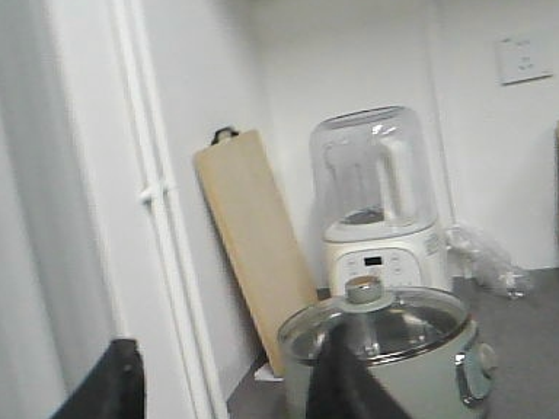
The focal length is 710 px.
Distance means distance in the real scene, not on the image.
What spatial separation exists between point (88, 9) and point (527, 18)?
81.4cm

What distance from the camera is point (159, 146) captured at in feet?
3.066

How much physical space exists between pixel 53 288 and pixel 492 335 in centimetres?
67.5

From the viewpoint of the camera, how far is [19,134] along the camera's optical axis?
0.726 meters

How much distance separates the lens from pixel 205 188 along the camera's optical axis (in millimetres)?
1063

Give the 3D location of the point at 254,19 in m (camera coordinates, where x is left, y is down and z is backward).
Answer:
(0.050, -0.376, -1.402)

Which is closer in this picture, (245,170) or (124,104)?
(124,104)

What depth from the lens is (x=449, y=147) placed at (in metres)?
1.375

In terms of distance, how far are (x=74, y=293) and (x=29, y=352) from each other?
0.102 meters

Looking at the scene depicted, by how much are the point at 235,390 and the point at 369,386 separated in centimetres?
101.7

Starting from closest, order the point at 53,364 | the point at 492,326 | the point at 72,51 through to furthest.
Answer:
the point at 53,364 → the point at 72,51 → the point at 492,326

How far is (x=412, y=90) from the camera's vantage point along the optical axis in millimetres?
1373

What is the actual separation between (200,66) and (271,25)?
13.66 inches

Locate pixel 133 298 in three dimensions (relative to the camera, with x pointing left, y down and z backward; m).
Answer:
(0.178, 0.109, -0.863)

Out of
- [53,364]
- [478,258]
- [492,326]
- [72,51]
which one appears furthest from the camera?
[478,258]

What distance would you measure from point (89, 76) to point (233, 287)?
0.440 m

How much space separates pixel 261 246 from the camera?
1162mm

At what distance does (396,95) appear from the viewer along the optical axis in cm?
138.2

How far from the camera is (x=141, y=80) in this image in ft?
3.049

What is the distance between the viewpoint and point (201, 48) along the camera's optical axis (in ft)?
3.729

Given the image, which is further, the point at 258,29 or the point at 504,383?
the point at 258,29

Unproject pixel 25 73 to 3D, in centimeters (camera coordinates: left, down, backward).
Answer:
(27.4, -14.7, -75.0)

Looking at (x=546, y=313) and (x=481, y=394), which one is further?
(x=546, y=313)
